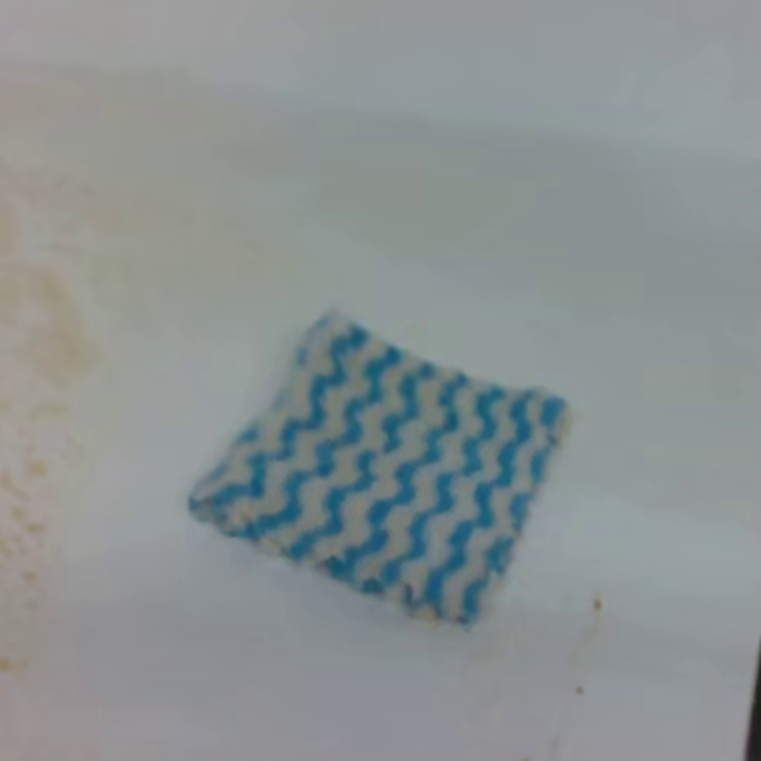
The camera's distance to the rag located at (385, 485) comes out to 13 in.
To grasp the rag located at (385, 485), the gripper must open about 4 in.
